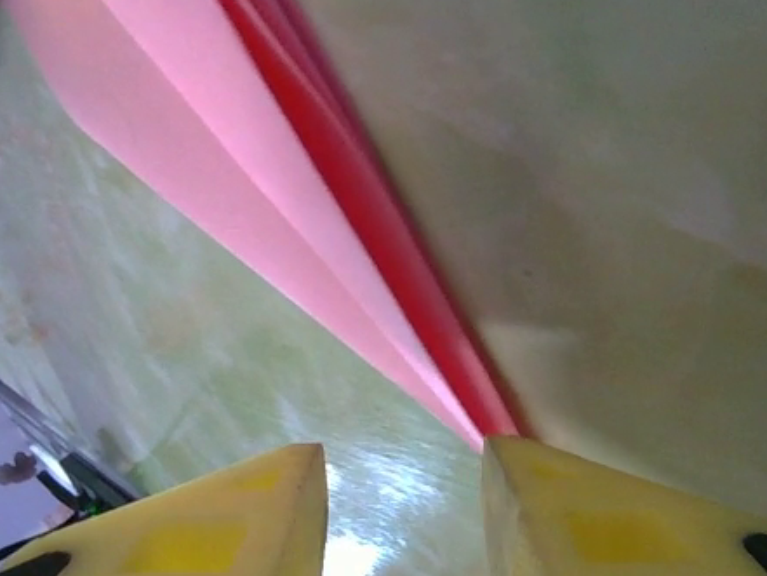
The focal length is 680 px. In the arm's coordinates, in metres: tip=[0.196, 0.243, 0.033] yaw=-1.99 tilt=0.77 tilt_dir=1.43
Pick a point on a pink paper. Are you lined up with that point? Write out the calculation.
Pink paper: at (140, 54)
Spot straight below the gripper: (487, 386)
Error right in the picture ≈ -0.082 m
Error up in the picture ≈ 0.034 m
Picture right, in the arm's axes = (cos(yaw), sin(yaw)) = (cos(-1.99), sin(-1.99)) = (-0.407, -0.913)
Picture up, in the arm's axes = (-sin(yaw), cos(yaw)) = (0.913, -0.407)
Move = error right × picture right + error up × picture up = -0.082 × (-0.407, -0.913) + 0.034 × (0.913, -0.407) = (0.064, 0.061) m
New position = tip + move = (0.196, 0.243) + (0.064, 0.061) = (0.260, 0.304) m
Distance to move = √(0.064² + 0.061²) = 0.088 m
Lined up (within 0.02 m)? 0.088 ≥ 0.02, so no
